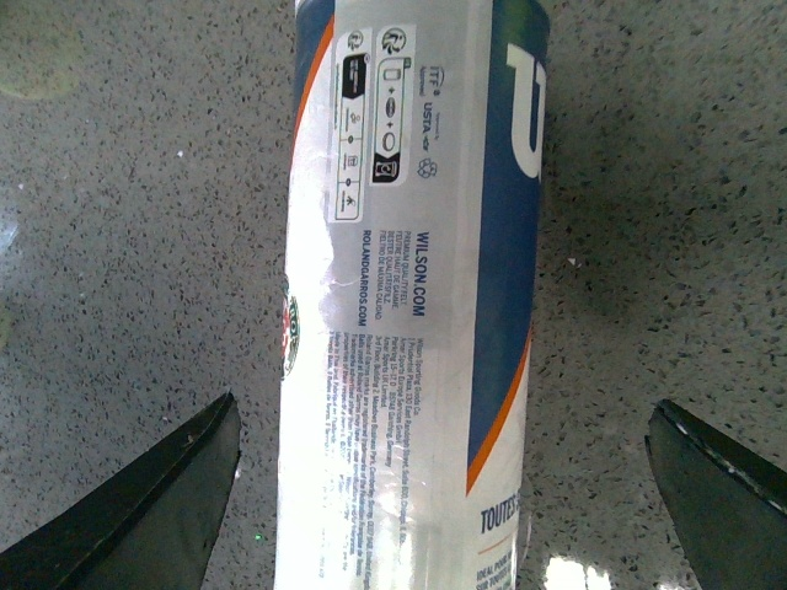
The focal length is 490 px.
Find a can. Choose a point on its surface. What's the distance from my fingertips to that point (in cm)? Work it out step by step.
Where the fingertips would meet: pixel (432, 410), depth: about 10.0 cm
Can: pixel (416, 172), depth: about 11.4 cm
Ahead = object depth - fingertip depth = 11.4 - 10.0 = 1.4 cm
Right of the fingertips: about -0.3 cm
Down from the fingertips: about -5.2 cm
Total distance = sqrt(ahead^2 + right^2 + down^2) = sqrt(1.4^2 + (-0.3)^2 + (-5.2)^2) = 5.4 cm
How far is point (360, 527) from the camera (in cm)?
12.1
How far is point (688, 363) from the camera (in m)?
0.155
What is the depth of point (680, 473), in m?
0.088
